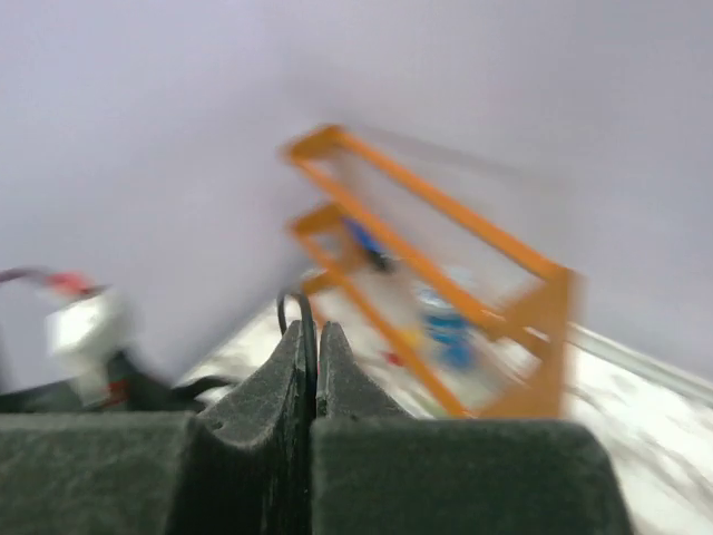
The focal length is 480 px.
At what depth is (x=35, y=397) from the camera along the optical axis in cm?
35.1

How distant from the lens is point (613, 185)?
565 mm

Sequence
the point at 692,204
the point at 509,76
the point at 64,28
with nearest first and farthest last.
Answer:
the point at 692,204
the point at 509,76
the point at 64,28

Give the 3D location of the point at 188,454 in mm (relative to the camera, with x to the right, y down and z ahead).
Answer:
(-12, 13, 34)

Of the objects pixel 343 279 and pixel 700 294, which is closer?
pixel 700 294

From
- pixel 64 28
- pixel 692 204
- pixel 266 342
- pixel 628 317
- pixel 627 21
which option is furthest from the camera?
pixel 266 342

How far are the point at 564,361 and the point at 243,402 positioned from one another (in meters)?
0.505

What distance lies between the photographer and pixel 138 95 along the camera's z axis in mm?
700

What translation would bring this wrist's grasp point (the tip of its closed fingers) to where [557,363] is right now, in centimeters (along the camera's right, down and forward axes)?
(22.3, 8.2, 36.7)

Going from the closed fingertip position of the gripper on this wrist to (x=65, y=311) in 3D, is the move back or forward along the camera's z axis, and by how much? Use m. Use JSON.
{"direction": "forward", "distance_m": 0.182}

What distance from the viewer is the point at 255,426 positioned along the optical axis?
7.2 cm

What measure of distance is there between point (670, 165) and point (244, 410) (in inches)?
22.09

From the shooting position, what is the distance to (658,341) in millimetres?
672

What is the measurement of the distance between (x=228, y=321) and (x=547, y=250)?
0.607 metres

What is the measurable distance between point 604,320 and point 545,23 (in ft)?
1.401

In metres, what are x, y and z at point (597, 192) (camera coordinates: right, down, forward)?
(0.286, -0.089, 0.584)

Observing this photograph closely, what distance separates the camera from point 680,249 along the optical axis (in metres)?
0.559

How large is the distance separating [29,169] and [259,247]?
0.421 meters

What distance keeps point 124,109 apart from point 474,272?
0.546 metres

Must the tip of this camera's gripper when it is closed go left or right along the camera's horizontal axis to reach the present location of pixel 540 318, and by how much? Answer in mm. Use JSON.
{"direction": "right", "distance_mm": 180}

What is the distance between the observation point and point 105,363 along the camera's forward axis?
34.2 cm

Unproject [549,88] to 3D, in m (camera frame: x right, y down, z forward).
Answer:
(0.212, -0.197, 0.539)

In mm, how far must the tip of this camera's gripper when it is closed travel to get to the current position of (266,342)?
768

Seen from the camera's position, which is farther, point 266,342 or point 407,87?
point 266,342

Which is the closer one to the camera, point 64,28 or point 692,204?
point 692,204

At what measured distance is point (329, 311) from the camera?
2.987 ft

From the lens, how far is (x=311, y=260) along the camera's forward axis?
1.070 meters
